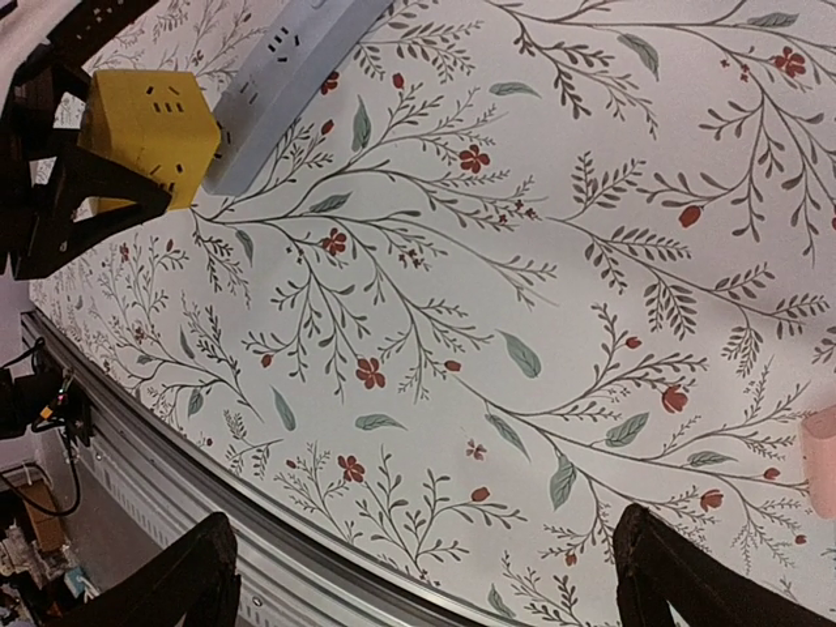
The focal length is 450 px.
Horizontally in the photo, is the path from the pale blue-grey power strip @ (311, 33) to the yellow adapter cube @ (149, 123) to the right or to the left? left
do the fingertips overshoot the yellow adapter cube @ (149, 123) when the gripper goes 8 cm forward? No
Should the gripper go down or up in the frame to widen its gap from the yellow adapter cube @ (149, 123)? down
